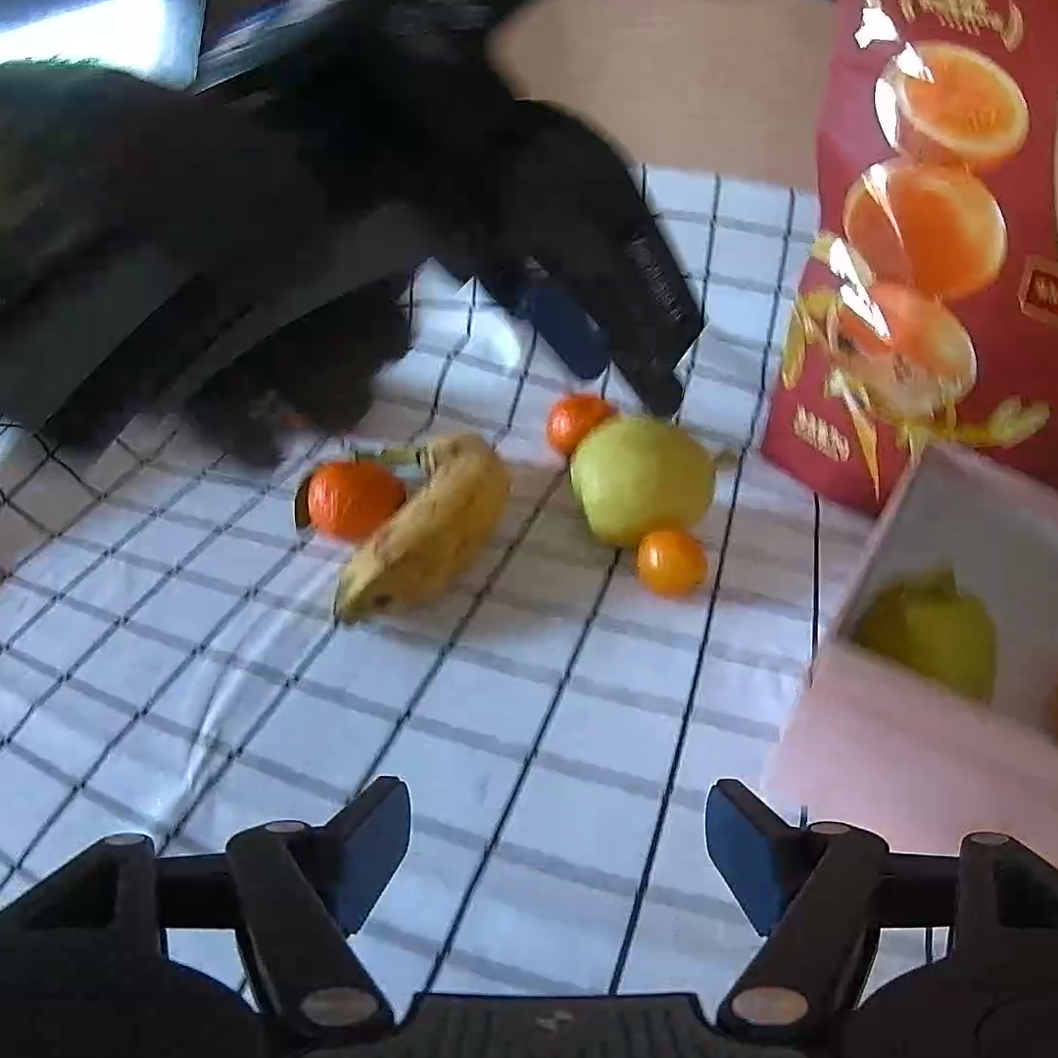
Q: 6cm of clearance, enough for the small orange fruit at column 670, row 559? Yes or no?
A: yes
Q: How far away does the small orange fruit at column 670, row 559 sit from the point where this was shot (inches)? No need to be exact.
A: about 12in
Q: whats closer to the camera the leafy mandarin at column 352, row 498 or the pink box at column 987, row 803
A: the pink box
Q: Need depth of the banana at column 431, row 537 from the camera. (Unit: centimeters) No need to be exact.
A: about 29cm
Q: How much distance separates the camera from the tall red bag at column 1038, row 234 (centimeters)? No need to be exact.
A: about 25cm
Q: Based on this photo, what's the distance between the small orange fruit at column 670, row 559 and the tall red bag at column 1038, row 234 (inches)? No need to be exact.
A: about 10in
